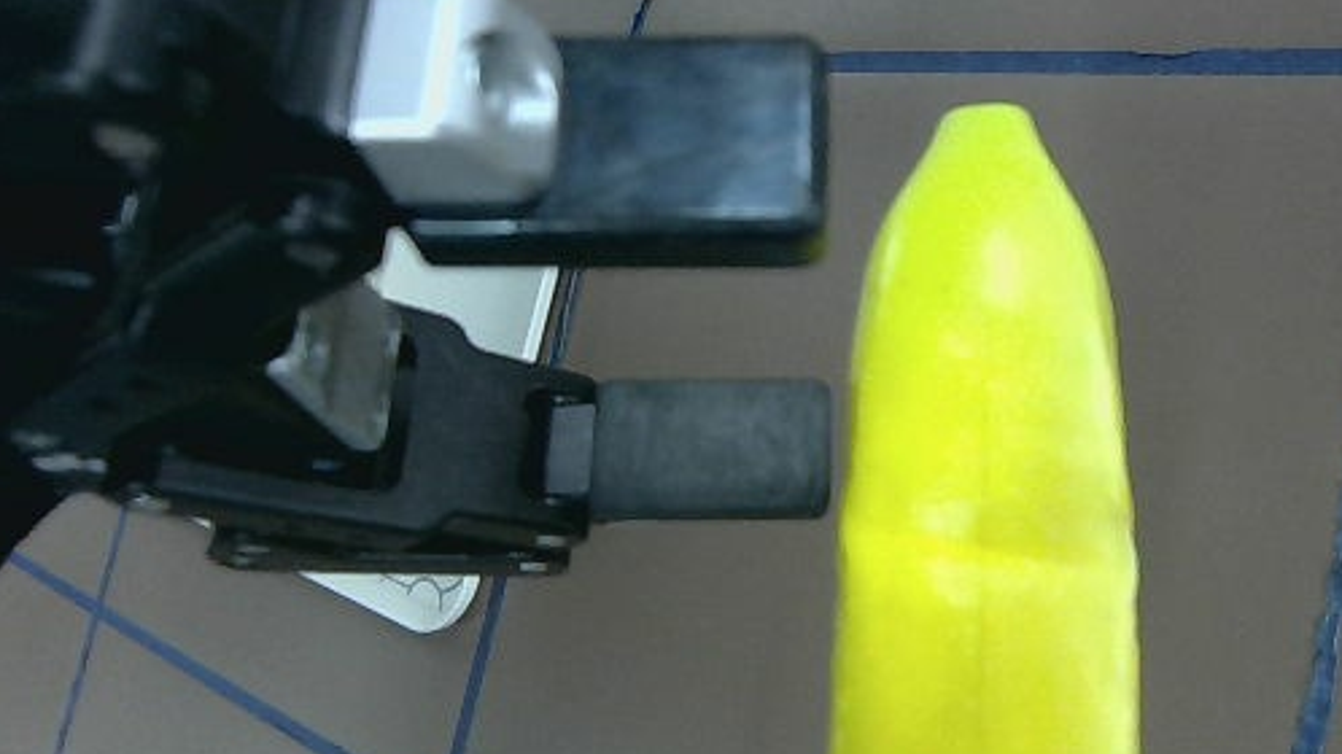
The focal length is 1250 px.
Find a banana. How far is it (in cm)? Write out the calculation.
Location: (987, 650)
Edges: (842, 533), (1130, 533)
Size in pixels = 1130 - 842 = 288 px
Physical size ≈ 3.2 cm
Distance from the camera = focal length * physical size / size in pixels = 1250 * 3.2 / 288 = 13.9 cm
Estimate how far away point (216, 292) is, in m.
0.148
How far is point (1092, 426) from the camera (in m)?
0.139
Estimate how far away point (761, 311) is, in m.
0.573
